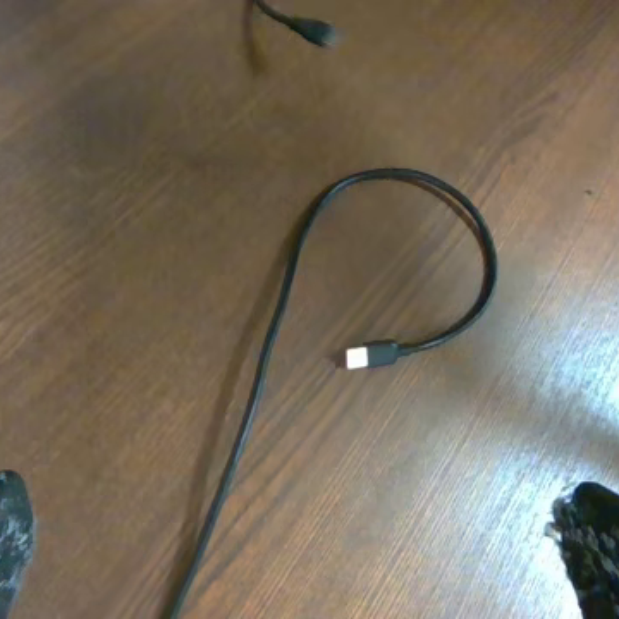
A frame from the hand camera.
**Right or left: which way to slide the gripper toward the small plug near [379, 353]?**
Right

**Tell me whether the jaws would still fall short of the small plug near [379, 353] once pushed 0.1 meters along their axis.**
Yes

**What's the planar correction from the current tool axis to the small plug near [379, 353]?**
0.043 meters to the right, then 0.102 meters down

